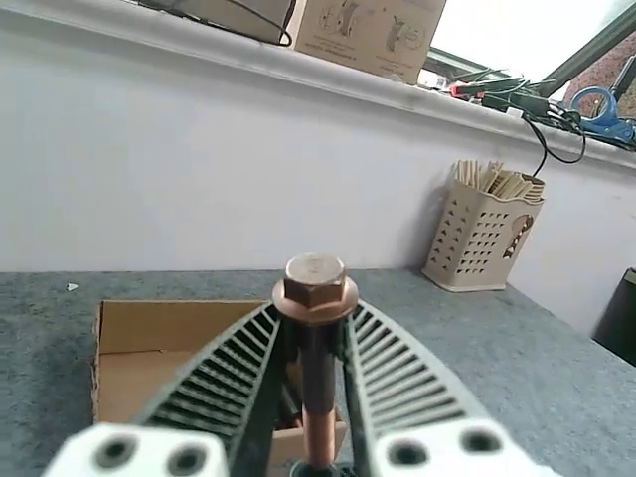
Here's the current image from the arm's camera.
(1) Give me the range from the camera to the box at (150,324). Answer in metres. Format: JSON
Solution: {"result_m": 0.395}
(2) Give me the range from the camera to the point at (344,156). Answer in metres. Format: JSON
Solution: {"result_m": 0.626}
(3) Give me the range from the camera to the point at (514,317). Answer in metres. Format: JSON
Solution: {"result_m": 0.722}
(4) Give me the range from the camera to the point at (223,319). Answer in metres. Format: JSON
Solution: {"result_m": 0.423}
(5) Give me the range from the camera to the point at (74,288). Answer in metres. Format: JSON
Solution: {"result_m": 0.480}
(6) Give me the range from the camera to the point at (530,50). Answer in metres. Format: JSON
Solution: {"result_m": 1.206}
